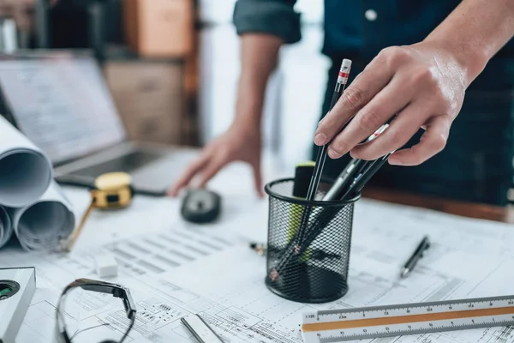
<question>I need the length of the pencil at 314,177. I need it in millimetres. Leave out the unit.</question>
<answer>204</answer>
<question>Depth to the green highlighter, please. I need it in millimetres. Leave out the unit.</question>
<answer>671</answer>
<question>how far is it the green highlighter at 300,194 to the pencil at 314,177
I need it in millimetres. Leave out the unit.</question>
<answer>39</answer>
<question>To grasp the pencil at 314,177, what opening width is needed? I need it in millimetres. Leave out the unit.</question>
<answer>6</answer>
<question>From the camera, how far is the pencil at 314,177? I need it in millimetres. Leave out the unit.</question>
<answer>637</answer>
